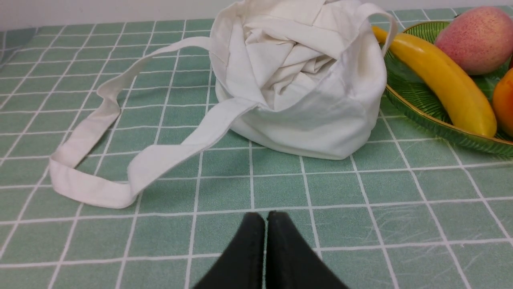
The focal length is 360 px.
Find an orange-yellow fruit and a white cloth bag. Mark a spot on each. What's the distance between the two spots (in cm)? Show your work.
Orange-yellow fruit: at (501, 115), depth: about 33.4 cm
White cloth bag: at (298, 63), depth: about 43.1 cm
Difference across the image: about 19.0 cm
Depth difference = 43.1 - 33.4 = 9.7 cm
Total distance = sqrt(difference across the image^2 + depth difference^2) = sqrt(19.0^2 + 9.7^2) = 21.3 cm
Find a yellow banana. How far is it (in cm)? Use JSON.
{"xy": [462, 97], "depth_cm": 34.3}
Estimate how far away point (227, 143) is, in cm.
36.0
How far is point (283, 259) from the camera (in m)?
0.085
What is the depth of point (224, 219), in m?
0.291
